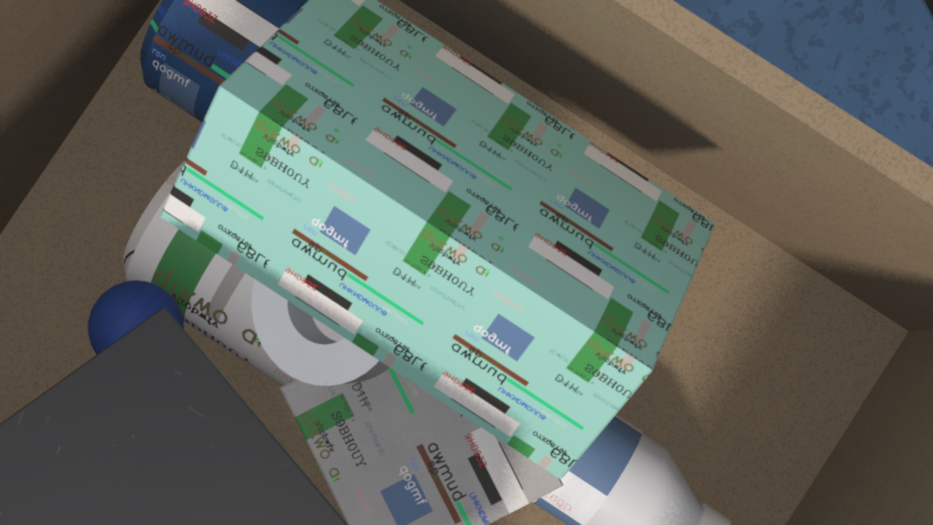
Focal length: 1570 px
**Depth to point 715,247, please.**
About 73.4 cm from the camera.

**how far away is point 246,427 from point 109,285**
Roughly 25.2 cm.

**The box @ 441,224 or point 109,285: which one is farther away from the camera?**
I'd go with point 109,285.

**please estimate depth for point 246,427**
50.2 cm or so.

